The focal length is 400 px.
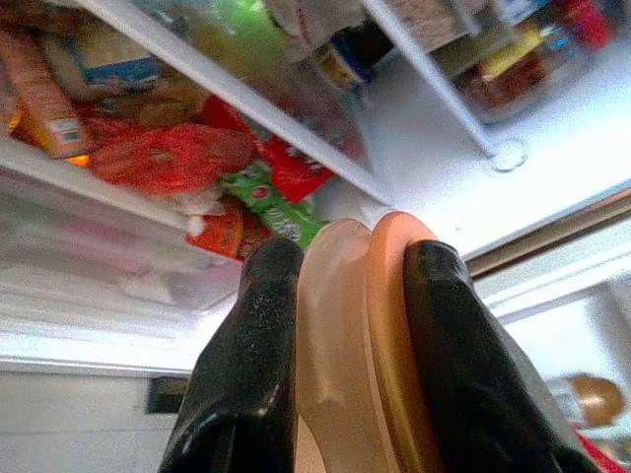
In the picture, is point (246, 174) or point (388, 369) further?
point (246, 174)

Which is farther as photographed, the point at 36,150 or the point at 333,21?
the point at 333,21

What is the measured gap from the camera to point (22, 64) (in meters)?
0.37

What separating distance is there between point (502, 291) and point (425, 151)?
8.60 inches

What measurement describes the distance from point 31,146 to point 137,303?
35.8 centimetres

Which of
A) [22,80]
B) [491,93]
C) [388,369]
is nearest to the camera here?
[388,369]

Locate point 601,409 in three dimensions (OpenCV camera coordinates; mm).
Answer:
(249, 154, 358)

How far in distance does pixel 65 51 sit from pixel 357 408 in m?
0.47

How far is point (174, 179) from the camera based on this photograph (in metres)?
0.46

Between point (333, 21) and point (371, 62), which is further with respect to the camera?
point (371, 62)

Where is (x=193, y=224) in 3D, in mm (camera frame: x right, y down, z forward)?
(-161, -16, 505)

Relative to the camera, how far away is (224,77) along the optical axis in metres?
0.36

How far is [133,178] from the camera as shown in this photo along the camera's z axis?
45.8 centimetres

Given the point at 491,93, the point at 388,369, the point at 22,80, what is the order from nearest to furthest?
1. the point at 388,369
2. the point at 22,80
3. the point at 491,93

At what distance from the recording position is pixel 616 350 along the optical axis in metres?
0.37

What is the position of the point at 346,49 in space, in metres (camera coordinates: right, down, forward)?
(0.037, -0.280, 0.600)

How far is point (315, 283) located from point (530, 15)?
0.43 meters

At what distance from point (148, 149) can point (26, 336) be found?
0.34m

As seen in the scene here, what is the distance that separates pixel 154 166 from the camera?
1.489 feet

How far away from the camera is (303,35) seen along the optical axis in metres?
0.47

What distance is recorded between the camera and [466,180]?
517mm

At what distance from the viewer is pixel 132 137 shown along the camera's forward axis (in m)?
0.45

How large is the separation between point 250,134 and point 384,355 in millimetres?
469
